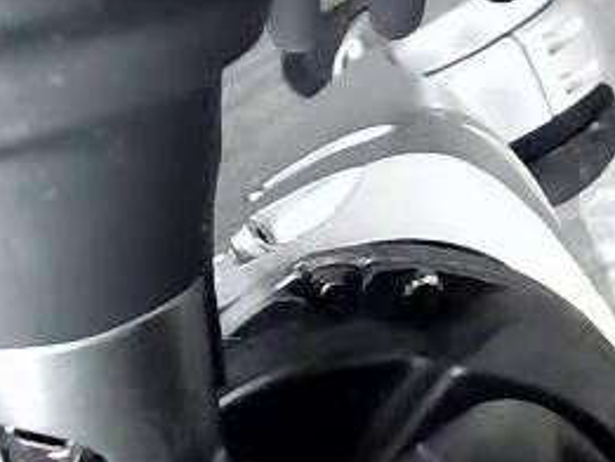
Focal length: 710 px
[INFO] the surface at [446, 199] distance to camera: 206 millimeters
[INFO] the surface at [168, 130]/the surface at [472, 350] closer to camera: the surface at [168, 130]
[INFO] estimated depth of the surface at [496, 406]: 119 millimeters
[INFO] the surface at [142, 220]-the surface at [427, 340] closer to camera: the surface at [142, 220]
[INFO] lens-to-surface at [427, 392] distance: 131 millimeters
